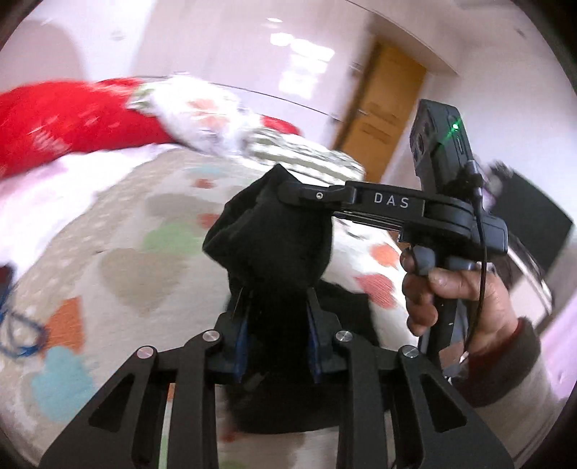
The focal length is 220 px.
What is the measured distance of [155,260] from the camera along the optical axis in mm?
271

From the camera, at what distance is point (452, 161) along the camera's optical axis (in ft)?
0.308

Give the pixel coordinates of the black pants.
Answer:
(273, 245)

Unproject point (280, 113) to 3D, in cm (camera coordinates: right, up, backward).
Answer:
(3.3, 116.4, -188.9)

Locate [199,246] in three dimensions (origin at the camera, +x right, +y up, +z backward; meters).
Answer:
(-0.118, -0.016, -0.323)

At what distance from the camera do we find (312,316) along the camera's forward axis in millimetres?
90

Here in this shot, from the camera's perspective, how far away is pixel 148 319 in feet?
0.666

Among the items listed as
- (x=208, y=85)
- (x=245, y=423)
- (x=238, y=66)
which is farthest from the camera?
(x=238, y=66)

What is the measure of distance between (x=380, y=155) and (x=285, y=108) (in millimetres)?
1587

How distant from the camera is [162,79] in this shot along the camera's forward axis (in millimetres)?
1569

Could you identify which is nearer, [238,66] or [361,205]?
[361,205]

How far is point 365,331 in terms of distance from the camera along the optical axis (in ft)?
0.886

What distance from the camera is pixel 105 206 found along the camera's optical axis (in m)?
0.311

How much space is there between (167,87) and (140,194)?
1.389 feet

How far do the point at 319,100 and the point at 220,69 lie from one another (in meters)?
1.002

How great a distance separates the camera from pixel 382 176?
2879mm

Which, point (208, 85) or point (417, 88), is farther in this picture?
point (417, 88)

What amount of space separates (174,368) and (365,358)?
6.6 centimetres

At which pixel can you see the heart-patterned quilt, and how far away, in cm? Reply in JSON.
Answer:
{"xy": [136, 252], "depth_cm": 26.9}
